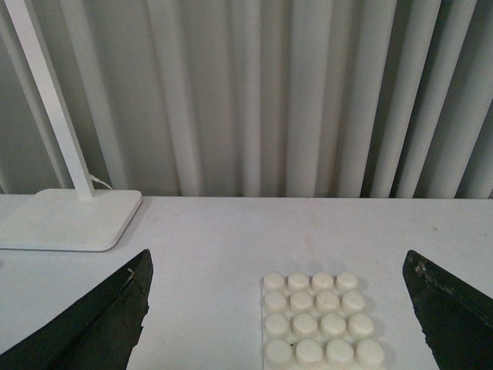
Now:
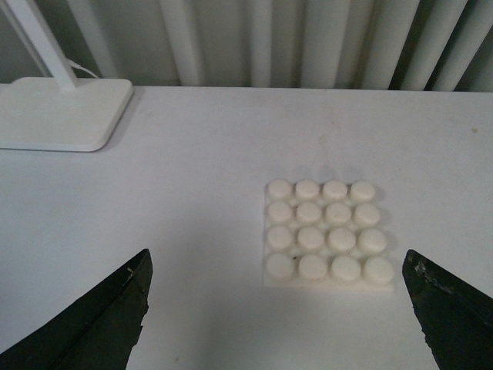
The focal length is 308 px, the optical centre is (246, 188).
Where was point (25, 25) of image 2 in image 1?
[64, 149]
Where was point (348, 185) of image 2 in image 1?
[334, 277]
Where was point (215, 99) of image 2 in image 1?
[213, 206]
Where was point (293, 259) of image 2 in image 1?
[291, 345]
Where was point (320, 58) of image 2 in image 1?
[300, 174]
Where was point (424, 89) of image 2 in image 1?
[388, 196]
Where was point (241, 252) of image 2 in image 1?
[241, 340]
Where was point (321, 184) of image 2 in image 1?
[310, 276]
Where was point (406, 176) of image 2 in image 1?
[383, 268]
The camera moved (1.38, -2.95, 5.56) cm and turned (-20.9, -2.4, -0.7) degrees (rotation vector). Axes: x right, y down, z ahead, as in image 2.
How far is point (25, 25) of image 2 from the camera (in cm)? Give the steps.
Match in image 1: (64, 149)
Lens distortion: small
With the camera's turn undone = (64, 149) rotated by (20.9, 2.4, 0.7) degrees = (61, 24)
Shift in x = 61 - 25 = 36 px
Pixels from centre = 61 - 246 = -185 px
Depth = (focal length * move right - pixels from centre * move ahead) / shift = (308 * 1.38 - (-185) * 5.56) / 36 = (425.04 - (-1028.6)) / 36 = 1453.64 / 36 = 40.4 cm
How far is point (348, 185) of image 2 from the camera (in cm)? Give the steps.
Match in image 1: (334, 277)
Lens distortion: small
With the camera's turn undone = (334, 277) rotated by (20.9, 2.4, 0.7) degrees = (344, 164)
Shift in y = 164 - 185 = -21 px
Pixels from centre = 164 - 188 = -24 px
Depth = (focal length * move down - pixels from centre * move ahead) / shift = (308 * (-2.95) - (-24) * 5.56) / (-21) = (-908.6 - (-133.44)) / (-21) = -775.16 / (-21) = 36.9 cm
